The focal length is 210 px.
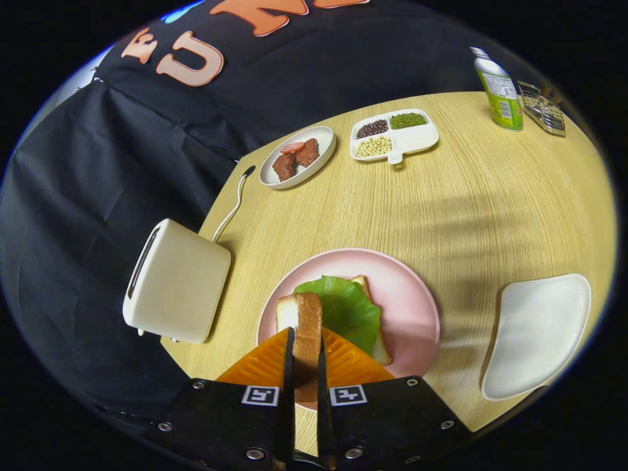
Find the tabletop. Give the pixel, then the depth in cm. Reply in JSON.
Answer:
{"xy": [471, 196], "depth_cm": 20.2}

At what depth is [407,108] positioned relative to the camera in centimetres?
35.9

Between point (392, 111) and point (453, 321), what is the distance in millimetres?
437

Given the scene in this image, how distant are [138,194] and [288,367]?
1.003 metres

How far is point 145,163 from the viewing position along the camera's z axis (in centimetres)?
72.0

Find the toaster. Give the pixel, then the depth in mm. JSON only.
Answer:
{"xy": [179, 282], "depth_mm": 288}

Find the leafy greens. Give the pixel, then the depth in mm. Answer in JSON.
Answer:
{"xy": [347, 309], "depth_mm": 189}

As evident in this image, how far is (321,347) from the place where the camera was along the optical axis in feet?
0.362

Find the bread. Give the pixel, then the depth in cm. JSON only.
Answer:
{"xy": [381, 352], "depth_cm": 16.1}

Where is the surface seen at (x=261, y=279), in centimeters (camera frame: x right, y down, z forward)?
(-8.4, 8.1, 32.9)

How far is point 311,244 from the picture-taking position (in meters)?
0.309

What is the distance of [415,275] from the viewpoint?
0.169 metres

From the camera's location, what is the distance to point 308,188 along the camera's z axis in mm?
387

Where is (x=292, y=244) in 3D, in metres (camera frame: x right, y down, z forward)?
(-0.033, 0.016, 0.333)

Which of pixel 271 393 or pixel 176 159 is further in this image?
pixel 176 159

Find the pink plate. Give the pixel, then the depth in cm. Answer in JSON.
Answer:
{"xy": [405, 288], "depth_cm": 18.5}

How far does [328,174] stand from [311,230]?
13.3 centimetres

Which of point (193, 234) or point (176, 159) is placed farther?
point (176, 159)

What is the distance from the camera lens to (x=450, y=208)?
0.700 feet

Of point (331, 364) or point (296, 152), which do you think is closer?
point (331, 364)

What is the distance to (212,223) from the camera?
1.878 ft
